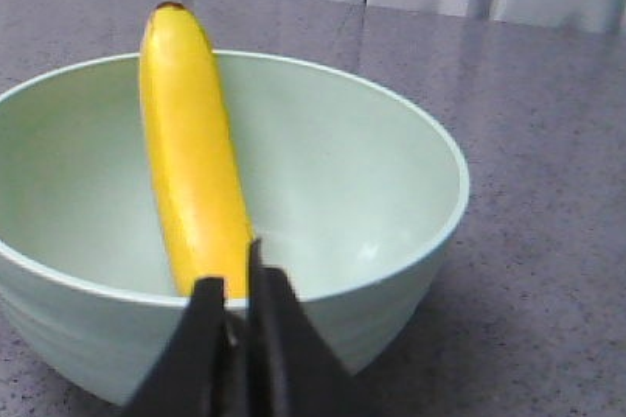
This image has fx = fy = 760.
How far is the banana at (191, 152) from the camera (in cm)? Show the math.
True size ~ 3.7 cm
Edges: (150, 161), (232, 144)
Apparent size = sqrt((232 - 150)**2 + (161 - 144)**2) = 84 px
Distance = focal length * true size / apparent size = 760 * 3.7 / 84 = 33.5 cm
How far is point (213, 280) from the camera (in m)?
0.111
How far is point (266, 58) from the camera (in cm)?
38.6
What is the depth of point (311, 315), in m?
0.226
